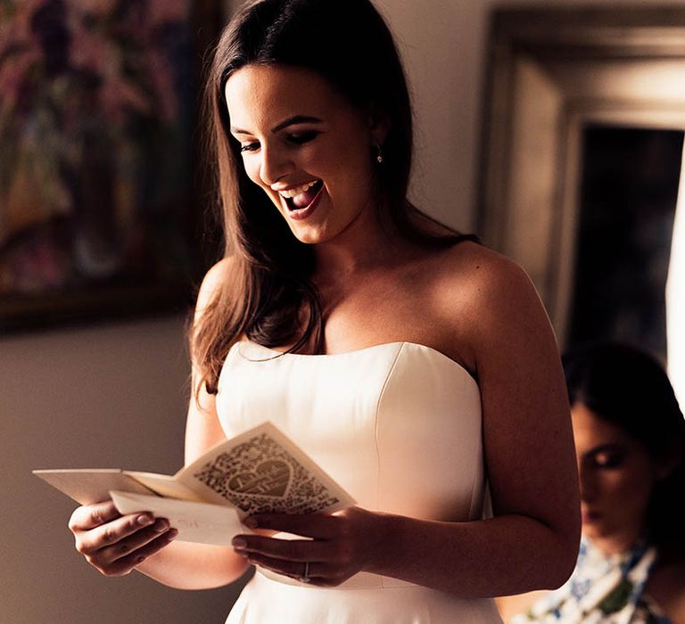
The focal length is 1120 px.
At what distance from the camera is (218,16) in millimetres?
2717

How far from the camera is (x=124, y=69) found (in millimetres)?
2494

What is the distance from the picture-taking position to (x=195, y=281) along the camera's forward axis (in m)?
2.82

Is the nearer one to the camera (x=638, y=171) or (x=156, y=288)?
(x=156, y=288)

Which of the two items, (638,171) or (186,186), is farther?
(638,171)

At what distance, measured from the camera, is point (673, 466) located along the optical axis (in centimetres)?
235

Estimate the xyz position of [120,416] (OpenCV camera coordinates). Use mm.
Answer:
(-523, 247, 2639)

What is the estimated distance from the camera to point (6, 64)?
2174 millimetres

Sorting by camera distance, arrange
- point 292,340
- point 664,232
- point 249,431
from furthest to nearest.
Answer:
point 664,232
point 292,340
point 249,431

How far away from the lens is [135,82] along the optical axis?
8.32 ft

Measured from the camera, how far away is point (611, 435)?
7.64ft

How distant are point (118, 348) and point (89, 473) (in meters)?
1.33

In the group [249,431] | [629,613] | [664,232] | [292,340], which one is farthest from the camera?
[664,232]

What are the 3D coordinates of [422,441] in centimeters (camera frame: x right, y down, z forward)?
(11, 17, 150)

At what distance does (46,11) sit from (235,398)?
1054 mm

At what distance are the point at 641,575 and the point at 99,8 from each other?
1.64 metres

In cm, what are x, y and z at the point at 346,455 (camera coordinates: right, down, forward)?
(1, 20, 154)

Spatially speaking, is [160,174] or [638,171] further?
[638,171]

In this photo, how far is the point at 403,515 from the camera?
1478 mm

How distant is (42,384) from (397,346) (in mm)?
1117

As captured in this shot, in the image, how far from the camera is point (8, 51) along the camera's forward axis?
2.18m

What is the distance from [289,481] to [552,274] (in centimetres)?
229

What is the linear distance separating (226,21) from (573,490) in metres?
1.69
